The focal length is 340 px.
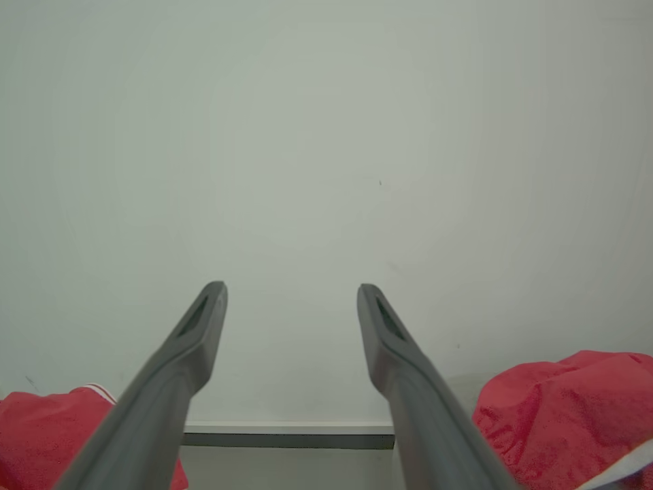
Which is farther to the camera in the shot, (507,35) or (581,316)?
(581,316)

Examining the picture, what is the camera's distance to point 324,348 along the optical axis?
2.308 ft

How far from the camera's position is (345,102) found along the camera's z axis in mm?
605

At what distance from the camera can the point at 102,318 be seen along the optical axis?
70.0 centimetres

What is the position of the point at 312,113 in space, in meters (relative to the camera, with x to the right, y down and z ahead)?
(-0.027, -0.232, 0.609)

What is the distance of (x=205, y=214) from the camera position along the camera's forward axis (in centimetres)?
64.9

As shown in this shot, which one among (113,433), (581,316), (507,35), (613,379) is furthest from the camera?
(581,316)

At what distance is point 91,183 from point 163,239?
0.597 feet

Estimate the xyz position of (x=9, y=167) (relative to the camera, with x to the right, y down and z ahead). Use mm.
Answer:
(-663, -165, 638)

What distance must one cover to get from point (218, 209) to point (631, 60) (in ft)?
2.456

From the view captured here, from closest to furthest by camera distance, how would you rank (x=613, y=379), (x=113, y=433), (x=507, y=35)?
(x=113, y=433)
(x=613, y=379)
(x=507, y=35)

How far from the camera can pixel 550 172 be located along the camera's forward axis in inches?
24.42

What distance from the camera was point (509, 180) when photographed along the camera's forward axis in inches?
24.62

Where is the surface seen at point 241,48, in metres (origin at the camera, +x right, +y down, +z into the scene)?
(-0.148, -0.339, 0.588)

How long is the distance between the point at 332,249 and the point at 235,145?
0.267 m

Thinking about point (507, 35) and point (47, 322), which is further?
point (47, 322)

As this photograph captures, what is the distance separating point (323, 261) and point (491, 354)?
0.396m

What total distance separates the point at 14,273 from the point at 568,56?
3.829ft

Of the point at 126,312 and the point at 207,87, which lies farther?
the point at 126,312

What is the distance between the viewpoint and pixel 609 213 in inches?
24.83

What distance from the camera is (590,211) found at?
2.073 ft

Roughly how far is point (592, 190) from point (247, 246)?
25.00 inches

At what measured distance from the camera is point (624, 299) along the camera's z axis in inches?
26.11
